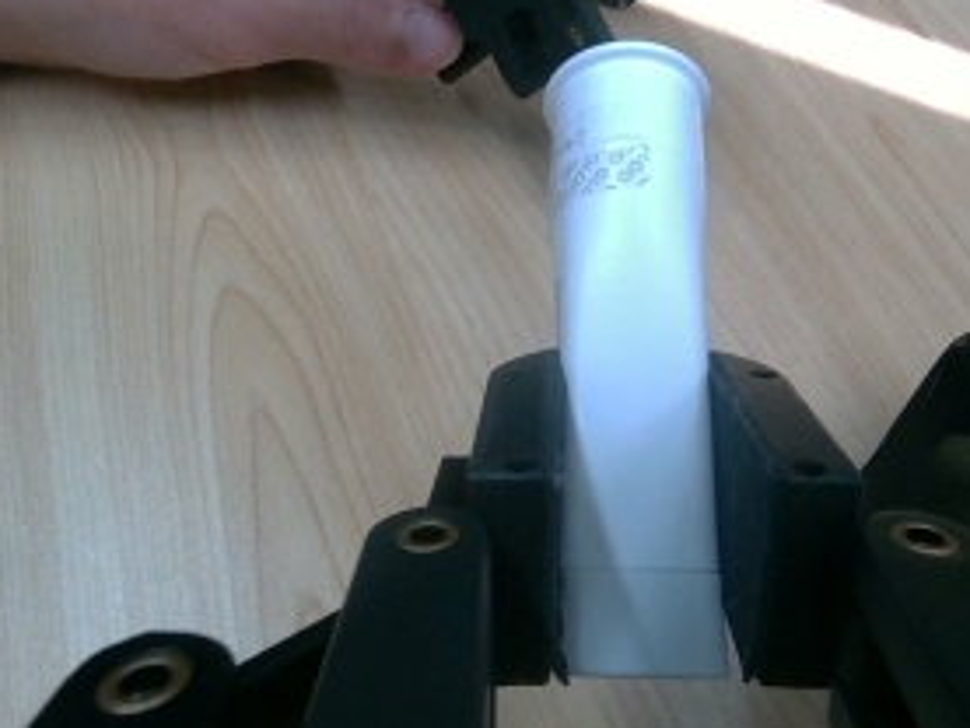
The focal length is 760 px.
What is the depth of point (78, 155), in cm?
22.1
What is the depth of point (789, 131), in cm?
26.4
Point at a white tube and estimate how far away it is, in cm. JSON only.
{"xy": [625, 96], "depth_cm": 11.9}
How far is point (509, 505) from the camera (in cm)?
7.6
